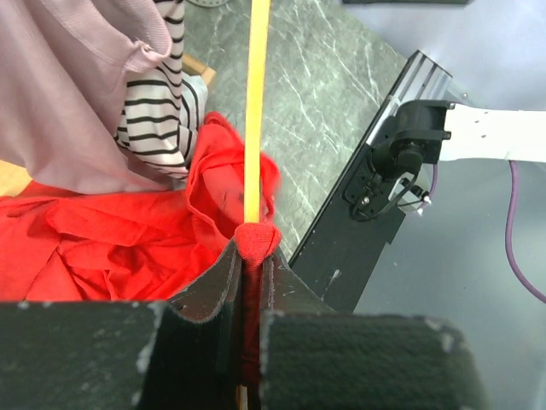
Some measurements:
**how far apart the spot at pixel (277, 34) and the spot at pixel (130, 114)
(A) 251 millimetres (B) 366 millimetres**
B

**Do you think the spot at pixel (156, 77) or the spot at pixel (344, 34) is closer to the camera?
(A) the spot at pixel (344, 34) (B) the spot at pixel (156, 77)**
B

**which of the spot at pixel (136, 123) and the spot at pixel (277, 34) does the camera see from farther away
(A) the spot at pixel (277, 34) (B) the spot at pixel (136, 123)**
A

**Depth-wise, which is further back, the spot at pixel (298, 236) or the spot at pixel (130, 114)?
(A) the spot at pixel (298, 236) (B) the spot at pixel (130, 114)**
A

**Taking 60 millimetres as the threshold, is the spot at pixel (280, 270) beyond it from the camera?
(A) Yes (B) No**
A

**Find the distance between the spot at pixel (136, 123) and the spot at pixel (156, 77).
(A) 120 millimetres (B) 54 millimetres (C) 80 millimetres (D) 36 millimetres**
B

